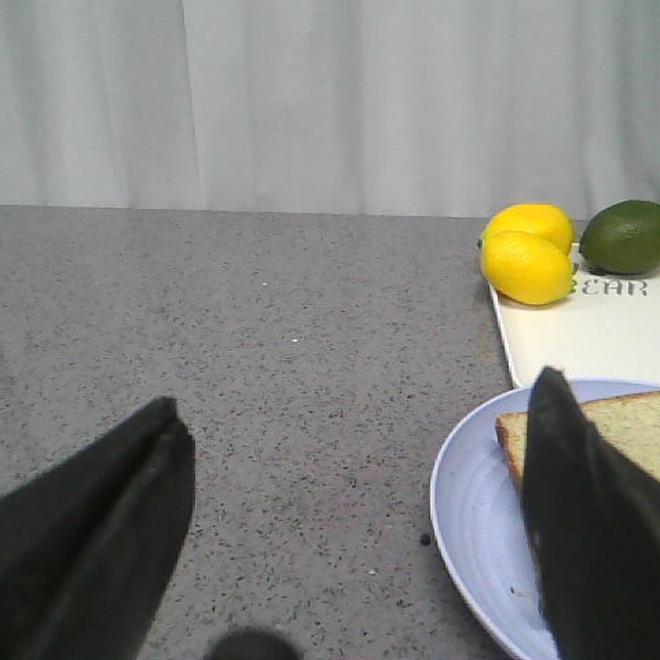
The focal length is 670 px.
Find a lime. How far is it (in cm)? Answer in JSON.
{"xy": [633, 237], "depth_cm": 59.6}
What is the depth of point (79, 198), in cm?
76.8
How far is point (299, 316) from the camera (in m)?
0.558
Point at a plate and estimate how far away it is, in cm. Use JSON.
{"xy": [473, 498], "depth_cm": 36.5}
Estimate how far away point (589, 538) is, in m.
0.091
